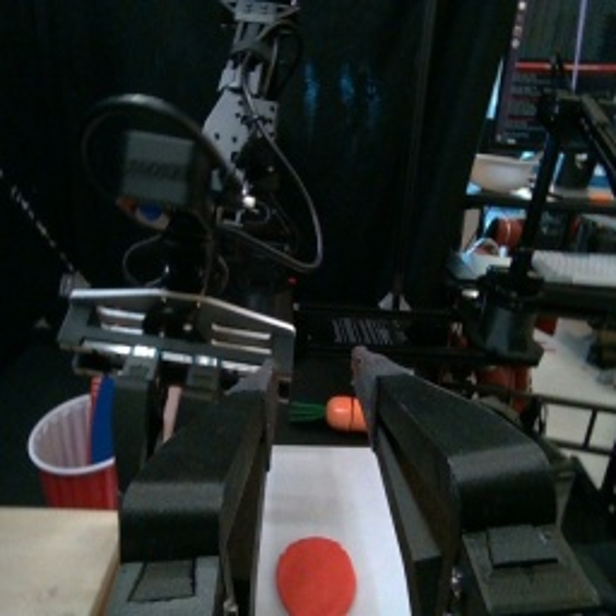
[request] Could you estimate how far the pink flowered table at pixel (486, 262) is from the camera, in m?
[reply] I'd need a view that shows the pink flowered table, and this one doesn't.
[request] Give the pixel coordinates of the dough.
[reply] (314, 581)
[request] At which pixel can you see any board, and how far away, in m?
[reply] (321, 494), 0.408 m
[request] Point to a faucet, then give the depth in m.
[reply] I can't tell, because I don't see any faucet.
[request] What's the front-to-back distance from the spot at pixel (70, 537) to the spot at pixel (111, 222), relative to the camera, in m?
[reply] Something like 0.533 m.
